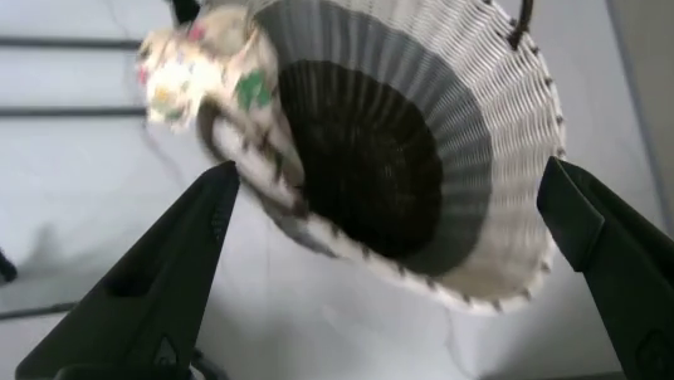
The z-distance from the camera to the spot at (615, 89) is 102.6 cm.
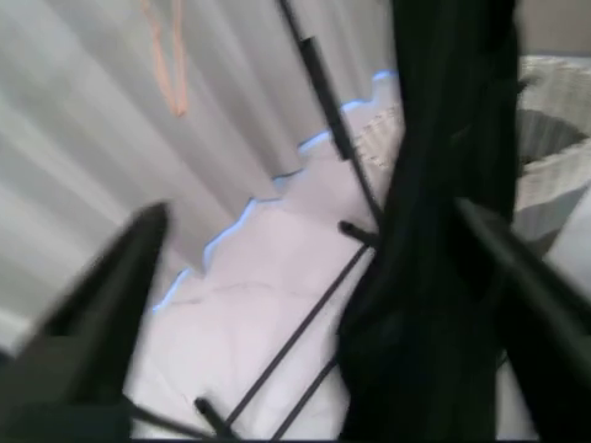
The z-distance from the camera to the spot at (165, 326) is 140.2 cm.
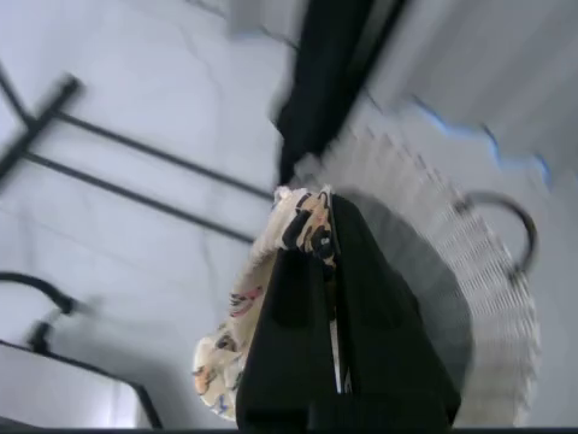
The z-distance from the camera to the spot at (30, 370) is 57.7 cm.
